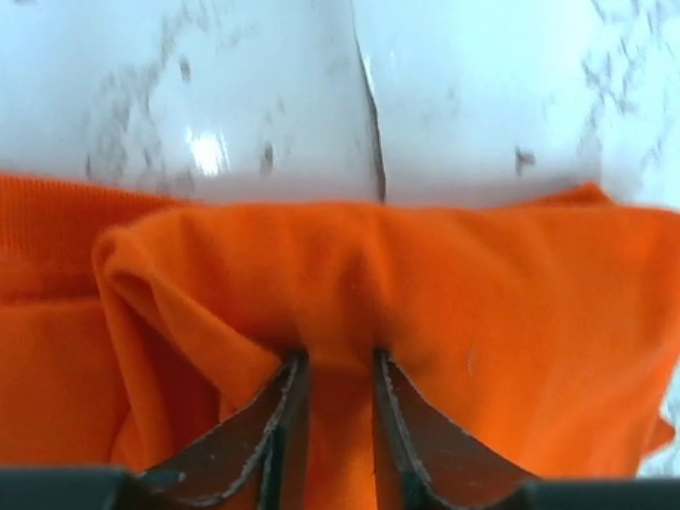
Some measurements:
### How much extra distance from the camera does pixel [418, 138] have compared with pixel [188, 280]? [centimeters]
4.2

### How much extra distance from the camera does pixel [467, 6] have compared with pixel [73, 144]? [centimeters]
3.4

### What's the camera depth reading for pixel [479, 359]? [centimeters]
14.4

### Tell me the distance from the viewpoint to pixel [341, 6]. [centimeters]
14.4

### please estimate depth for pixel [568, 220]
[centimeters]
16.4

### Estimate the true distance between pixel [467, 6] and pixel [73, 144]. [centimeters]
10.6

